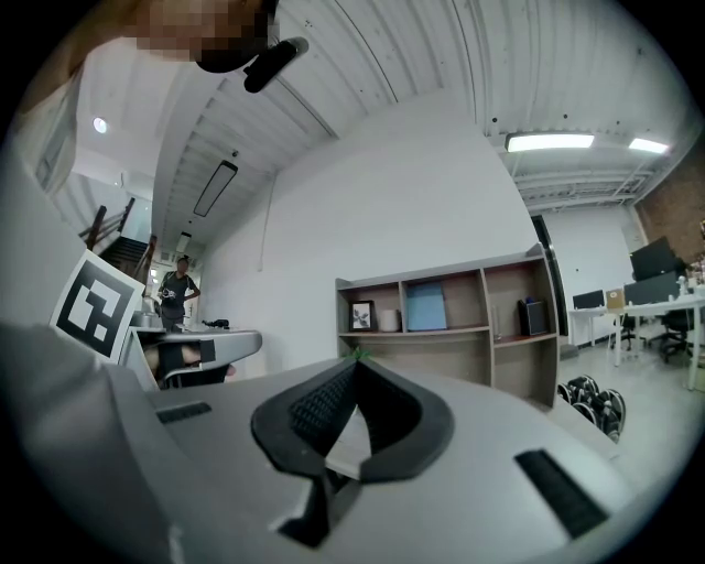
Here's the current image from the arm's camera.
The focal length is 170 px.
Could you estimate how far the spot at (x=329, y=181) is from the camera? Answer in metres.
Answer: 1.197m
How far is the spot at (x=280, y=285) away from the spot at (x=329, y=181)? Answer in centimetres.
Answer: 93.2cm
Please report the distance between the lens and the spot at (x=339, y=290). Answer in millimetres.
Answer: 793mm
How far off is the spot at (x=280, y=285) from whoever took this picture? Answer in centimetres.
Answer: 127.3cm
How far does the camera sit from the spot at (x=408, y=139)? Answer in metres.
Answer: 0.905m
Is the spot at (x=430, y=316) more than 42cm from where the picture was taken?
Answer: yes
